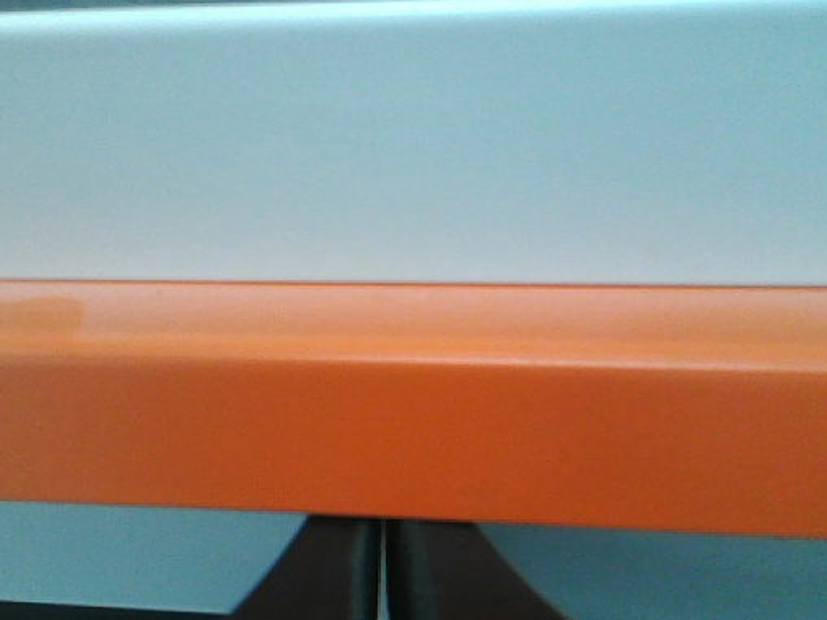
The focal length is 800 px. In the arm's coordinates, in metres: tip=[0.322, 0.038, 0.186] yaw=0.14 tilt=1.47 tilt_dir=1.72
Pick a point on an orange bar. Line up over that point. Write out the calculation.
Orange bar: pixel (378, 414)
Where the gripper would land: (375, 505)
Offset right in the image ≈ 0.002 m
Offset up in the image ≈ -0.021 m, ignoring height (the point only appears above the landing spot because of the viewpoint)
Image right, in the arm's axes = (cos(yaw), sin(yaw)) = (cos(0.14), sin(0.14)) = (0.990, 0.140)
Image up, in the arm's axes = (-sin(yaw), cos(yaw)) = (-0.140, 0.990)
Move = offset right × image right + offset up × image up = 0.002 × (0.990, 0.140) + (-0.021) × (-0.140, 0.990) = (0.005, -0.021) m
Target = tip + move = (0.322, 0.038) + (0.005, -0.021) = (0.327, 0.017) m
Length of the move = √(0.005² + (-0.021)²) = 0.022 m
Lined up before the move (within 0.02 m)? 0.022 ≥ 0.02, so no
